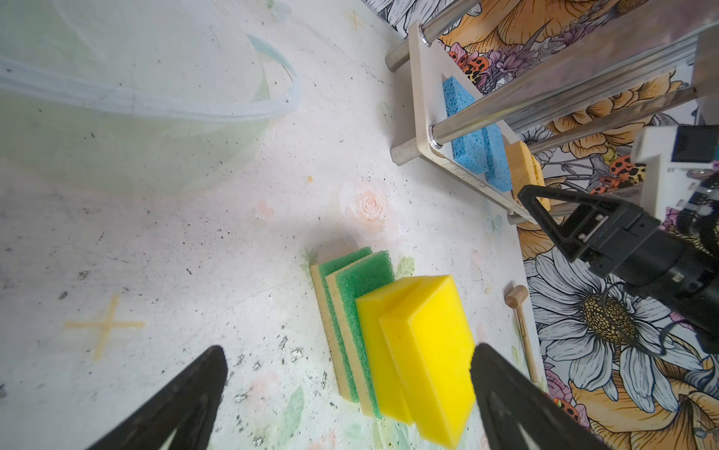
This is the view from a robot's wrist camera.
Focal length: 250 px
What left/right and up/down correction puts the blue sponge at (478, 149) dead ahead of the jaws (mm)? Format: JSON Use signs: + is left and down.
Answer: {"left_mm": -192, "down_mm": -4}
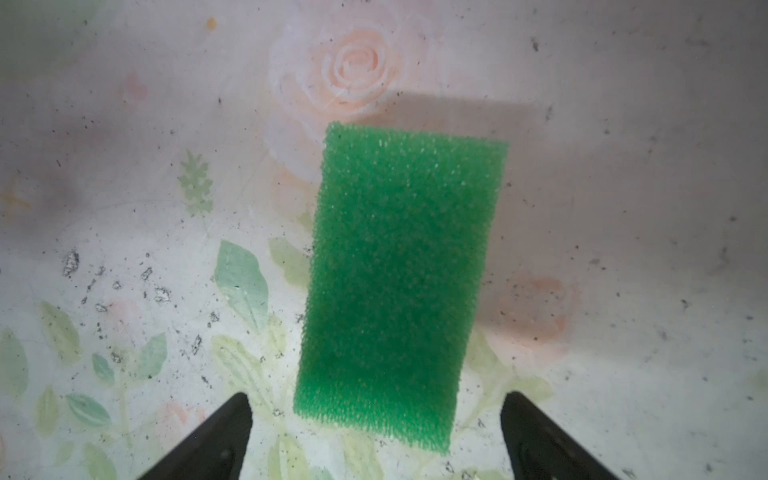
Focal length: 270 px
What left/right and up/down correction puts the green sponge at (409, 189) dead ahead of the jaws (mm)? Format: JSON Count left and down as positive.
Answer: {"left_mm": -14, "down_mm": -63}
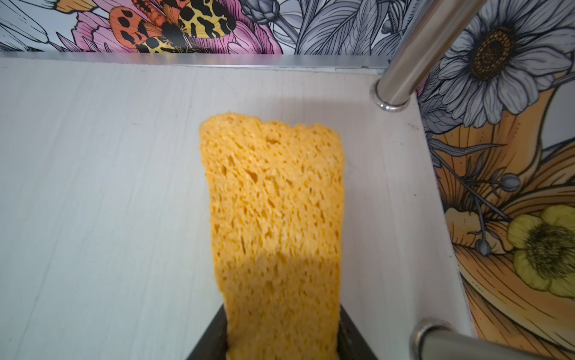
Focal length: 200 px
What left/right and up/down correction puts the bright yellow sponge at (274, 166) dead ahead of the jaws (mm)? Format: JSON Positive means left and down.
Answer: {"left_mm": 2, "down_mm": -57}
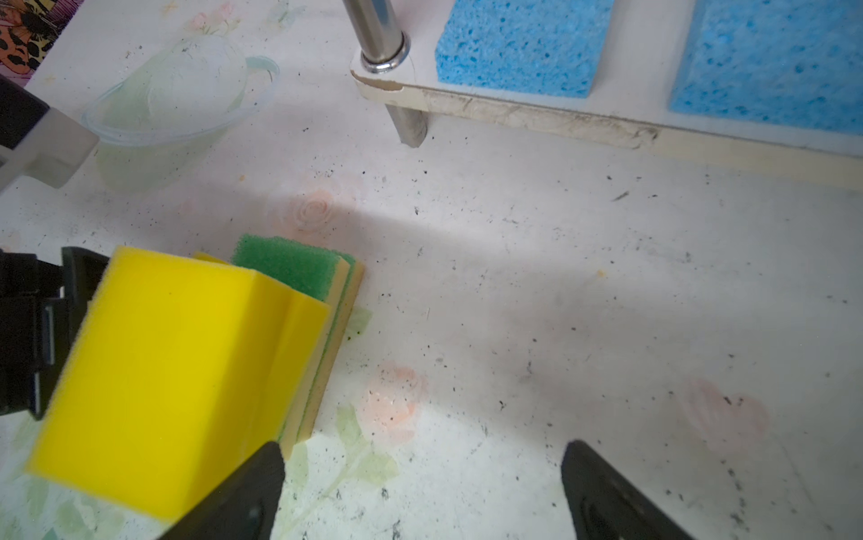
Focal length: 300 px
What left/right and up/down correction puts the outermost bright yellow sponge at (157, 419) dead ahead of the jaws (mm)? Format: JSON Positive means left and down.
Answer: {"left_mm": 91, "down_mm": -2}
